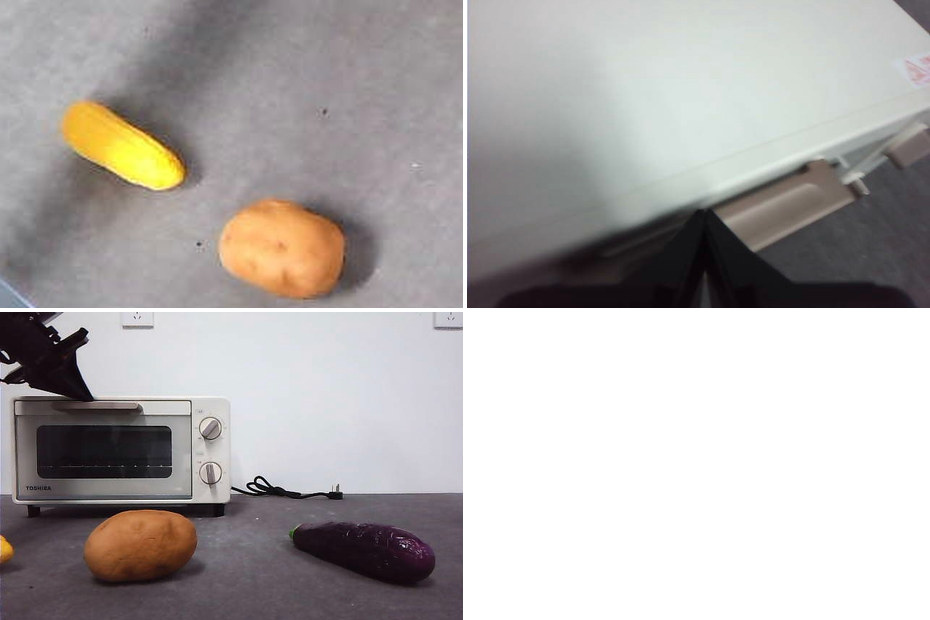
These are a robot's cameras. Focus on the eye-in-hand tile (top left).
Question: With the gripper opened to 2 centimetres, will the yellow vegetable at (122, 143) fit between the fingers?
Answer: No

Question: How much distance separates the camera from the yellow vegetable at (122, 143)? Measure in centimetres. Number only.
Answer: 59.1

